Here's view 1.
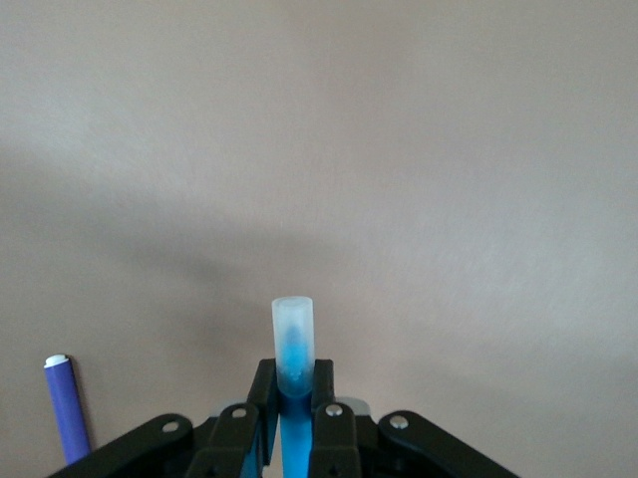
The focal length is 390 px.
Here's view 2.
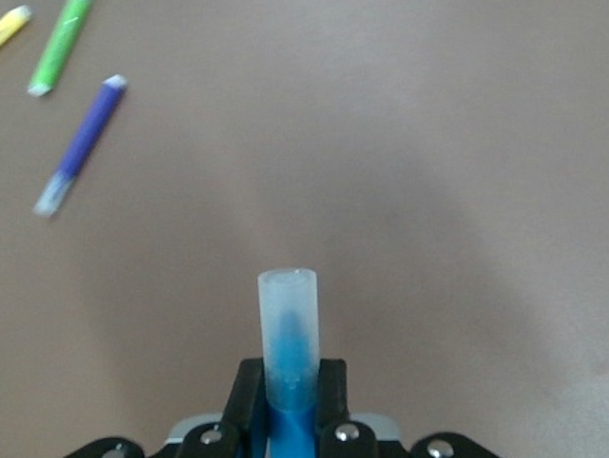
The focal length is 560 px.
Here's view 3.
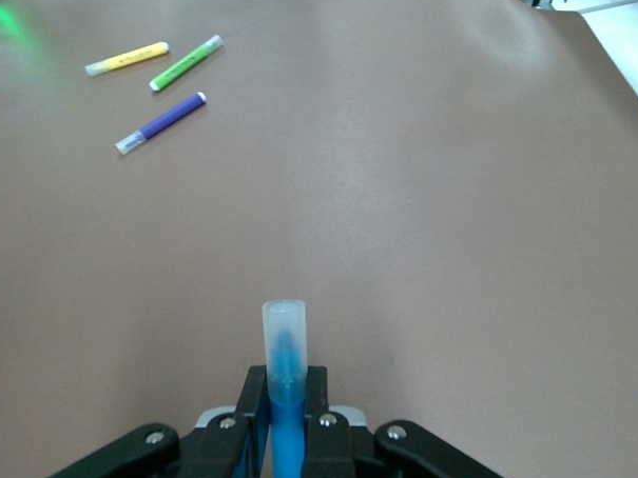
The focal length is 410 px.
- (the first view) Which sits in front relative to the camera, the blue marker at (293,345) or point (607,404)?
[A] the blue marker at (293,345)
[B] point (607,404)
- A
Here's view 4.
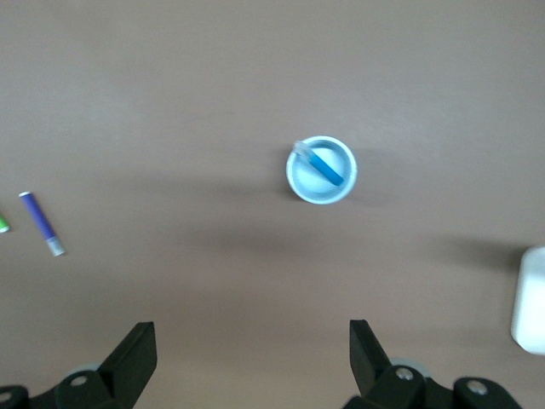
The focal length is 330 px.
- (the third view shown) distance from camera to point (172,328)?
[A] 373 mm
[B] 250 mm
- A
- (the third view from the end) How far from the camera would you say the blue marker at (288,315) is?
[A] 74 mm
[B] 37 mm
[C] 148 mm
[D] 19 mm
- C
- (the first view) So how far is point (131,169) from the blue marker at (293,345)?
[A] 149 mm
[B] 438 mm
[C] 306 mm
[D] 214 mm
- D
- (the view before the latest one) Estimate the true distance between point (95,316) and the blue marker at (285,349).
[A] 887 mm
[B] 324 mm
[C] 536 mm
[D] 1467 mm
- B
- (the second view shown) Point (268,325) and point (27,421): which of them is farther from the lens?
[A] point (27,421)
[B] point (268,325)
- A
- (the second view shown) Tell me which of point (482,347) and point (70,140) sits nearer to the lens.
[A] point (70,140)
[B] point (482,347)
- B
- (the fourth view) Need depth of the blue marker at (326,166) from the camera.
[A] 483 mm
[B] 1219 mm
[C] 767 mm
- A
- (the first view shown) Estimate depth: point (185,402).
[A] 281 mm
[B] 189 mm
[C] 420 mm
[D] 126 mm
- A
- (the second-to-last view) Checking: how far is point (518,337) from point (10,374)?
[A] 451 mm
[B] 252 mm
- A
